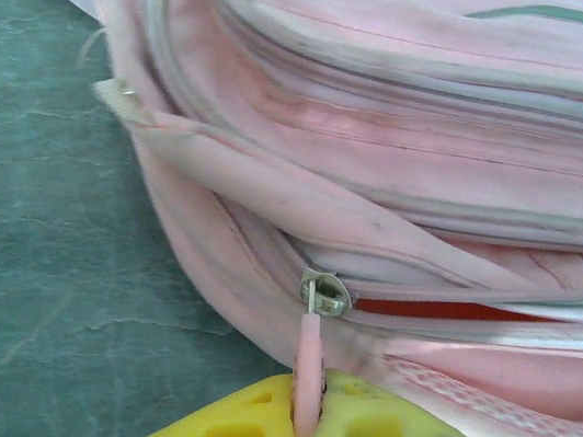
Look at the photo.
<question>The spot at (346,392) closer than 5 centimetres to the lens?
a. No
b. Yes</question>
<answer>a</answer>
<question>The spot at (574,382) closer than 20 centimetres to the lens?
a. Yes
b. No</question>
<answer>a</answer>
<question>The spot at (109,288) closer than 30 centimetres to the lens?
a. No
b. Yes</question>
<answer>b</answer>
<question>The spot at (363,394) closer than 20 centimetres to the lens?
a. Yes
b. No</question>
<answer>a</answer>
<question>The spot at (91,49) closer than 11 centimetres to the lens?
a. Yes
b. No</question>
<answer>b</answer>
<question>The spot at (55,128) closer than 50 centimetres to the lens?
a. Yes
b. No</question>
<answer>a</answer>
